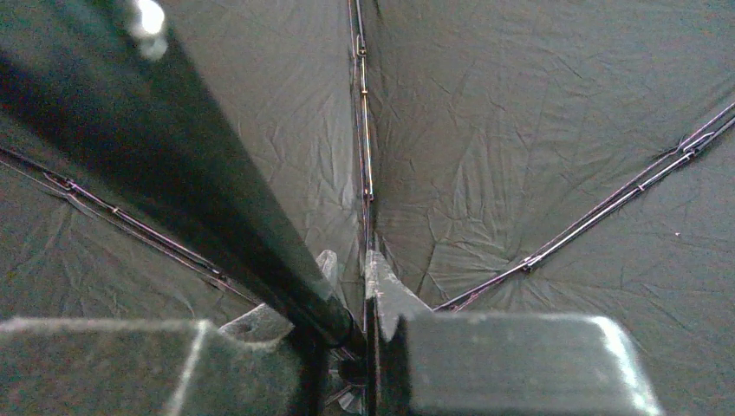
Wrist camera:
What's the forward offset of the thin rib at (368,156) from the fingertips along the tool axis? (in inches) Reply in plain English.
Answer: Ignoring sideways offset, the thin rib at (368,156) is ahead of the fingertips along the gripper's pointing direction by 4.8 in.
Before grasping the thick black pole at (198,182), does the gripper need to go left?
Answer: Yes
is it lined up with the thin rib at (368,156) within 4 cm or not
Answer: No
